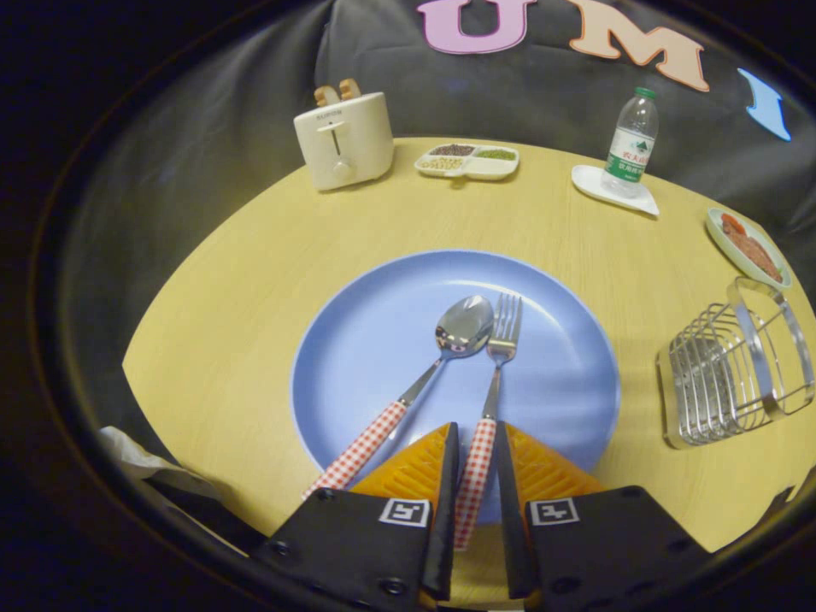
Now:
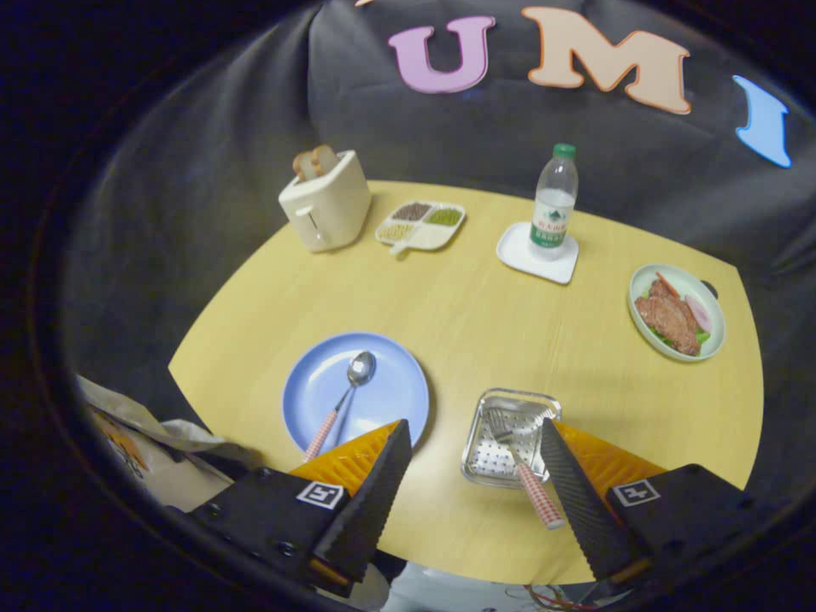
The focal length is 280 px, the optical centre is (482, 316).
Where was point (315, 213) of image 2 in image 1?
[342, 133]
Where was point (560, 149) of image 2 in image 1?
[642, 91]
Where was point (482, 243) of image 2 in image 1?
[549, 179]
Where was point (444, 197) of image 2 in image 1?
[484, 143]
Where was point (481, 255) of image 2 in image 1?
[555, 188]
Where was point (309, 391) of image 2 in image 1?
[345, 361]
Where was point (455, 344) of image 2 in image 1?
[578, 271]
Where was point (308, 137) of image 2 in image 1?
[308, 102]
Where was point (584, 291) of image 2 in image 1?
[673, 225]
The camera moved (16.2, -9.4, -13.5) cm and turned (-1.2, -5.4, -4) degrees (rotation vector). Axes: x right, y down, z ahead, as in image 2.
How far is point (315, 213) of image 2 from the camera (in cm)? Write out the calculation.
Same point in image 1: (342, 133)
Lens distortion: too large to triangulate
Estimated depth ≈ 41.7 cm
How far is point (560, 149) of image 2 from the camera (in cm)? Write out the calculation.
Same point in image 1: (642, 91)
Lens distortion: too large to triangulate
Estimated depth ≈ 29.6 cm
